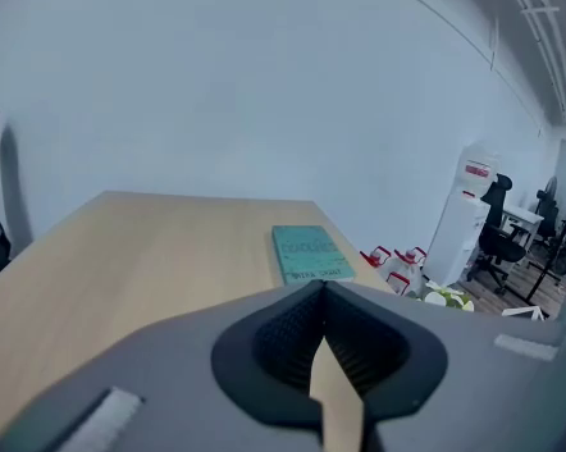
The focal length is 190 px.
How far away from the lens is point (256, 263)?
1.630 feet

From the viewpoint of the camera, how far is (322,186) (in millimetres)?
956

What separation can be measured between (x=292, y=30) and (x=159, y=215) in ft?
2.984

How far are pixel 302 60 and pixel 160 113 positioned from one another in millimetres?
648

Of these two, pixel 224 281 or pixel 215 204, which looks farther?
pixel 215 204

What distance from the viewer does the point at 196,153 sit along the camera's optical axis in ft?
2.568

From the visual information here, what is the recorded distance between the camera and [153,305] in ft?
1.123

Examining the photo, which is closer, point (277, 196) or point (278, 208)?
point (278, 208)

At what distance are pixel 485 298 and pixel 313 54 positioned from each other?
227.4cm

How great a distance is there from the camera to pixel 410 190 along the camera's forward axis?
1087 millimetres

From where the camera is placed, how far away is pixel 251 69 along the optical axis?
64.7cm

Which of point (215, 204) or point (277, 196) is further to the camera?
point (277, 196)

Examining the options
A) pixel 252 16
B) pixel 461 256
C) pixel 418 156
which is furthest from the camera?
pixel 461 256

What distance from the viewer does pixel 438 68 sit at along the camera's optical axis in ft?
2.295

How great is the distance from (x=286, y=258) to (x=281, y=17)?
3.098 feet

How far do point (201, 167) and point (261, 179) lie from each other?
0.275 meters

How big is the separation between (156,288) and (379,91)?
1.158 meters

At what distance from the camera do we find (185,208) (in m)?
0.723

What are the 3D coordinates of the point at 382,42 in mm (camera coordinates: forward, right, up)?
(620, 469, 912)

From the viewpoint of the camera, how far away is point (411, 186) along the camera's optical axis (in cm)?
107.4

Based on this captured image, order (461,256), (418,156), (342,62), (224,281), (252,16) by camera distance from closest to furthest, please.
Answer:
(224,281), (252,16), (342,62), (418,156), (461,256)

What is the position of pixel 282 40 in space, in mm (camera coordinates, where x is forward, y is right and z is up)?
(594, -36, 768)

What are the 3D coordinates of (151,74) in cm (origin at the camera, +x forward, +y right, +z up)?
(59.1, -57.4, 58.1)
